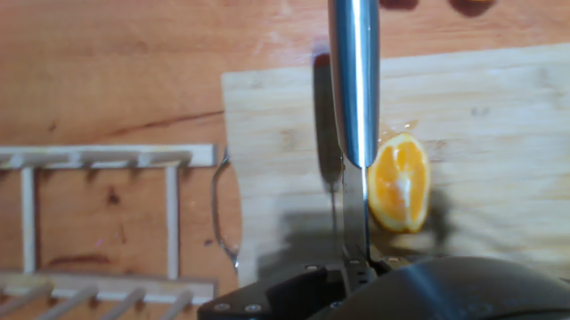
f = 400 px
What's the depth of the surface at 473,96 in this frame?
About 34 cm
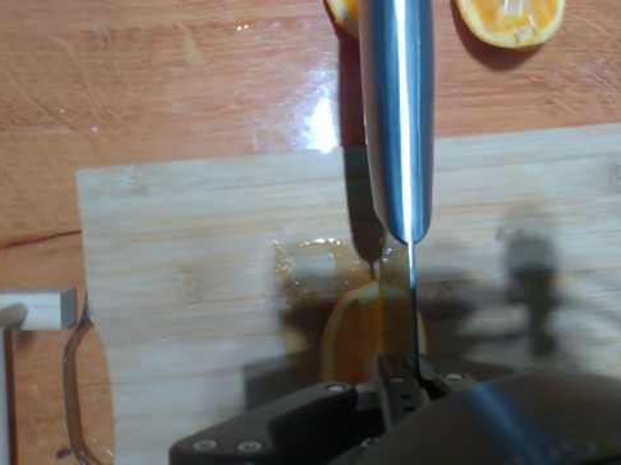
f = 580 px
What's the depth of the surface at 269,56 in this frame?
About 31 cm
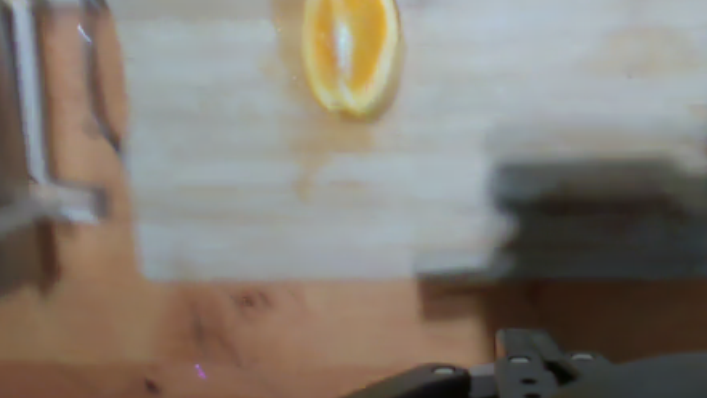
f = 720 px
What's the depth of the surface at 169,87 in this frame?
About 43 cm
